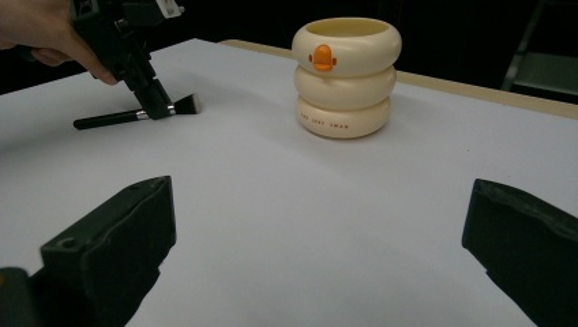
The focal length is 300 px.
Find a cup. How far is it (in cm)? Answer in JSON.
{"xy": [345, 48], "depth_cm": 24.6}
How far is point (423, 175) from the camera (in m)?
0.252
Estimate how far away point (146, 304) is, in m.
0.177
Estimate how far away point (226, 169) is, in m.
0.277
